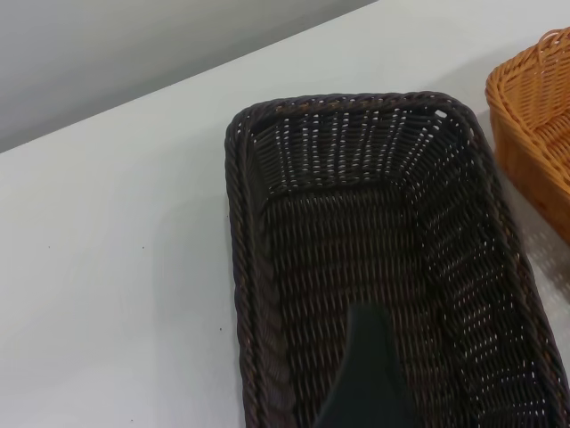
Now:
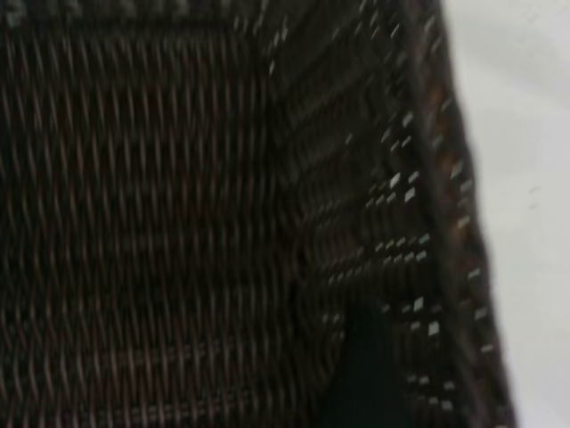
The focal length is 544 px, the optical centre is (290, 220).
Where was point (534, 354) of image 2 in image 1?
out of view
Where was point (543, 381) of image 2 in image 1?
out of view
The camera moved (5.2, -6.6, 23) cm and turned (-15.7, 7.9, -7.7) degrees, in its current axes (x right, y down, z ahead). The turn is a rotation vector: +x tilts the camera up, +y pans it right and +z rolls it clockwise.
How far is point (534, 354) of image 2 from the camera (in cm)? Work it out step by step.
Same point in image 1: out of view, so can't triangulate
Depth by eye ≈ 28.7 cm
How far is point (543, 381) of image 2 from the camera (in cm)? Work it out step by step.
Same point in image 1: out of view, so can't triangulate
Depth by eye ≈ 28.5 cm
